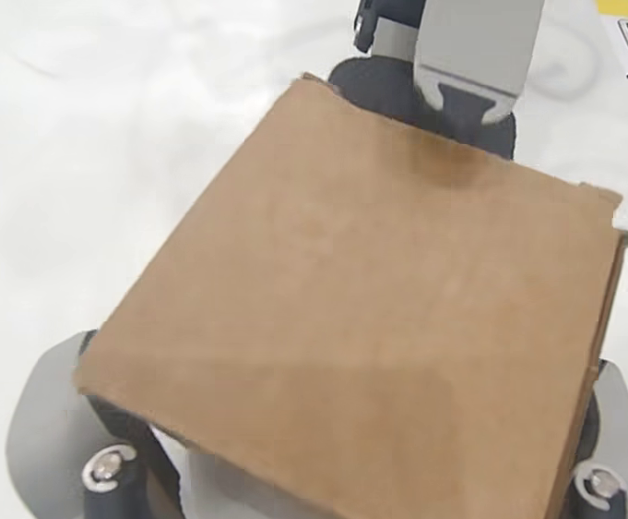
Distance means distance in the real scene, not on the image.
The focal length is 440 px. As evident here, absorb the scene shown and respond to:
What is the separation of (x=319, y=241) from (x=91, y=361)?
4.7 centimetres

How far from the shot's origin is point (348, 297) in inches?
3.30

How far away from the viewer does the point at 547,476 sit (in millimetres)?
70

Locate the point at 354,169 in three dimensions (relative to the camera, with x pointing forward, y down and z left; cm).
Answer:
(11.1, -2.1, -1.0)

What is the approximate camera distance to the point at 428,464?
0.070m

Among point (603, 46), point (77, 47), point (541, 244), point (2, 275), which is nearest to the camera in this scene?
point (541, 244)

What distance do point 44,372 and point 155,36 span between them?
0.672ft

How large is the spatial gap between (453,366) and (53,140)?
0.201 meters

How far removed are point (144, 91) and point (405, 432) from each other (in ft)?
0.682

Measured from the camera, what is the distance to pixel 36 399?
8.5cm

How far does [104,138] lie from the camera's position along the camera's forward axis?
0.689 feet

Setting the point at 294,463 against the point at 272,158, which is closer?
the point at 294,463

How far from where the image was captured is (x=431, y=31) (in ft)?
0.325

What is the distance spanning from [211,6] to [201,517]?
0.814 ft

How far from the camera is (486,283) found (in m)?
0.086

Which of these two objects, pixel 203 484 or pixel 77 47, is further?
pixel 77 47

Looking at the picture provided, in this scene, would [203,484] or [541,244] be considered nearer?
[541,244]

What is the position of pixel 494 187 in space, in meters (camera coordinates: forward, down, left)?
(0.108, -0.018, -0.044)

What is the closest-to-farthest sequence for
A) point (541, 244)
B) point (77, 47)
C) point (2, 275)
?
point (541, 244), point (2, 275), point (77, 47)

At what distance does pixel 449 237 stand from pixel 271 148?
4.4 cm

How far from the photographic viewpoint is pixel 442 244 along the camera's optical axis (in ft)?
0.325

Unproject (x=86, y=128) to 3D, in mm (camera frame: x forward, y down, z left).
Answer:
(213, -56, 98)

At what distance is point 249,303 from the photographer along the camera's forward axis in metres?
0.083
